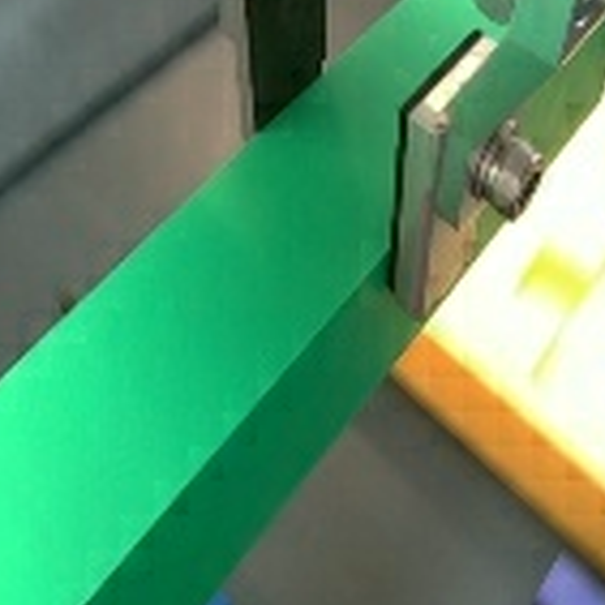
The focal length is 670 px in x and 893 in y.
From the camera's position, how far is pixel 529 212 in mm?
387

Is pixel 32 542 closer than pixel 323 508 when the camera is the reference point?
Yes

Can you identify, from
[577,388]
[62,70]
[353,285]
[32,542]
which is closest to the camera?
[32,542]

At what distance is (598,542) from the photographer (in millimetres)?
329

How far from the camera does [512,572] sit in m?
0.342

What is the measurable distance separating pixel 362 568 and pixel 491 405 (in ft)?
0.304

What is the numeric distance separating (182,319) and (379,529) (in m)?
0.246

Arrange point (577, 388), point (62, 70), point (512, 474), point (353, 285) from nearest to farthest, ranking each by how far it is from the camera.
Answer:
1. point (353, 285)
2. point (577, 388)
3. point (512, 474)
4. point (62, 70)

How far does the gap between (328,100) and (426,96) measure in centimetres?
5.0

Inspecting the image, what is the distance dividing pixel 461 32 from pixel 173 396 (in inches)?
4.30

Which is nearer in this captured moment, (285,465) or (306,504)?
(285,465)

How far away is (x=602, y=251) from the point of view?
37.0cm

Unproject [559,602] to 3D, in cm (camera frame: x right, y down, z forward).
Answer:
(12.0, 10.5, 30.3)

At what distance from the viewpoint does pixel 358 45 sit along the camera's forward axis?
180 millimetres

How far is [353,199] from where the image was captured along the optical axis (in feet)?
0.507

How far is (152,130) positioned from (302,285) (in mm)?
408

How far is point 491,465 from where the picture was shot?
14.57 inches

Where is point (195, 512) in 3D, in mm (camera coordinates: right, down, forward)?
(-20, 30, 127)

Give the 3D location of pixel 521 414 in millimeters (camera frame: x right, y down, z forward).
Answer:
(109, 42, 328)

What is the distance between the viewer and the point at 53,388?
130 millimetres

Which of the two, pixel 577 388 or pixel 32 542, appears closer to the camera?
pixel 32 542

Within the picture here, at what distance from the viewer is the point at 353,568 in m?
0.348

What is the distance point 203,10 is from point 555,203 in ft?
1.090
